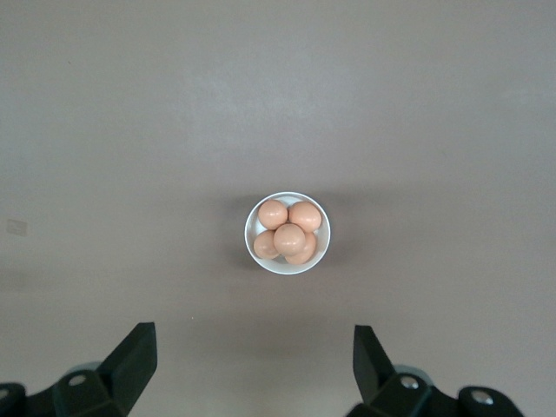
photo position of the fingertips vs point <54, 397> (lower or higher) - higher
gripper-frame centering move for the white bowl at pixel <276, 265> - 0.01 meters to the right, 0.06 meters down
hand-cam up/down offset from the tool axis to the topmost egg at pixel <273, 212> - 0.02 meters up
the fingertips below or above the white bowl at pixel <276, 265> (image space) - below
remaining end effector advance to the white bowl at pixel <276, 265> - 0.32 meters
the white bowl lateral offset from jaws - 0.01 meters to the right
